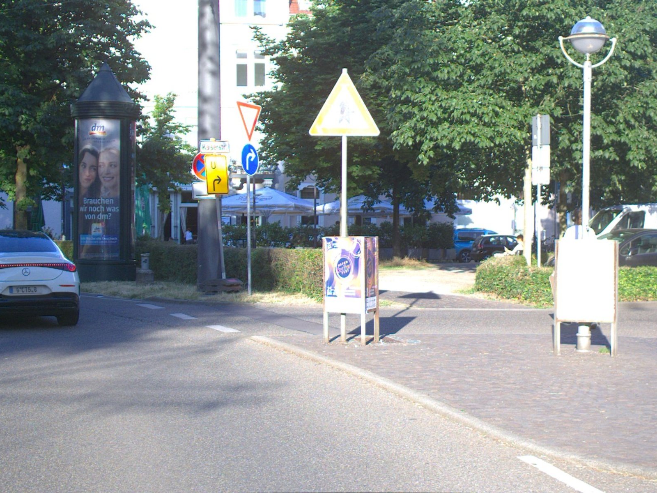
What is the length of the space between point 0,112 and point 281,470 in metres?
28.1

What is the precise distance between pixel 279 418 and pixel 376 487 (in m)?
3.22

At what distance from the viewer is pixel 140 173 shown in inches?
1364

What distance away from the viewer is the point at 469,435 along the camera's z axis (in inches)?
408

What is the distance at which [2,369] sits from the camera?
15.5 m

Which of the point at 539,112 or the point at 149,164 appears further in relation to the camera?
the point at 149,164

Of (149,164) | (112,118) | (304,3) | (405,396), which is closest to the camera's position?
(405,396)

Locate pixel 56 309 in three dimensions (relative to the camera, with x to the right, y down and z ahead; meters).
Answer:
(-3.85, 0.89, 19.93)

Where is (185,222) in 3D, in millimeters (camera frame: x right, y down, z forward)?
(-7747, -1322, 76279)

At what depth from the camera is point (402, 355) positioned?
1594cm

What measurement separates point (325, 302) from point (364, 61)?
1580cm

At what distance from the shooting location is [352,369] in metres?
14.5

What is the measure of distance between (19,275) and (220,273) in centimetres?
811

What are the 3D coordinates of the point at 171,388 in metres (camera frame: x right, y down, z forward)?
(-1.50, 1.35, 13.51)

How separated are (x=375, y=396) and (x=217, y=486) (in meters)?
4.49

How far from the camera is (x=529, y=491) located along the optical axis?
26.7 ft

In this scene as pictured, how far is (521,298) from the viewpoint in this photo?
87.6 ft

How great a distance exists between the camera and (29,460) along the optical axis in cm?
941

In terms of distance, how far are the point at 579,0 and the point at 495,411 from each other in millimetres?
19841

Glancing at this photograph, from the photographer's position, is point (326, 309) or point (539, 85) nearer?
point (326, 309)

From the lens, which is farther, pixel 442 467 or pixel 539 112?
pixel 539 112

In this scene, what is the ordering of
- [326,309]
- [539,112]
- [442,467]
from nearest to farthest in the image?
[442,467]
[326,309]
[539,112]

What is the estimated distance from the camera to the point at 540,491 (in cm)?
809
